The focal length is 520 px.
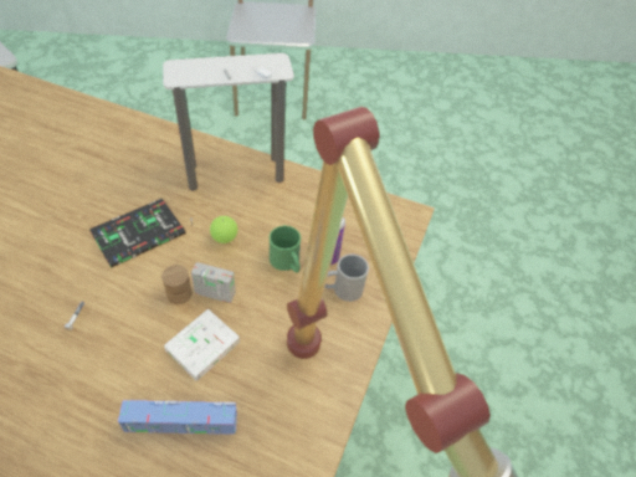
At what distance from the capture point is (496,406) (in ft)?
6.225

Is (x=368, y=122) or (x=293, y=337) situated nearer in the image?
(x=368, y=122)

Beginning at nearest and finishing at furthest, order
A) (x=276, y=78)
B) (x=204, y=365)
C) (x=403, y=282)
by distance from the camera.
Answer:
(x=403, y=282) < (x=204, y=365) < (x=276, y=78)

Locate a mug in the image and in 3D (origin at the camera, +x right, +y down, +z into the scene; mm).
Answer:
(347, 285), at (62, 99, 1111)

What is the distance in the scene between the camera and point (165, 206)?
1283mm

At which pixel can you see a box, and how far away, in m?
[178, 417], 0.913 m

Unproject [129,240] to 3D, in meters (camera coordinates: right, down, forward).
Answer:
(-0.446, 0.004, 1.208)

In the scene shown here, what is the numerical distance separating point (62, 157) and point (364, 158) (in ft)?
3.667

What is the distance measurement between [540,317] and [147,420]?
1733 millimetres

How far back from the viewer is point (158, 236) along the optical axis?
122.1 cm

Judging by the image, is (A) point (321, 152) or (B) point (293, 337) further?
(B) point (293, 337)

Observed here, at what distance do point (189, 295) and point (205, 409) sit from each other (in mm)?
277

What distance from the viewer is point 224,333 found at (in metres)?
1.057

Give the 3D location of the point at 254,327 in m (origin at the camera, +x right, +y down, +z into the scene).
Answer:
(-0.136, 0.188, 1.098)

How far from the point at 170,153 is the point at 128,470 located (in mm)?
837

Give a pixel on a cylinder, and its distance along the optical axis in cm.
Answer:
(177,285), 106.8 cm

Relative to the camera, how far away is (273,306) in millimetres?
1135

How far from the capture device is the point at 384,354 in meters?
1.995

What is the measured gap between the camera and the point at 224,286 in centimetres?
108.5

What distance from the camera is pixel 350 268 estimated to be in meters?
1.170
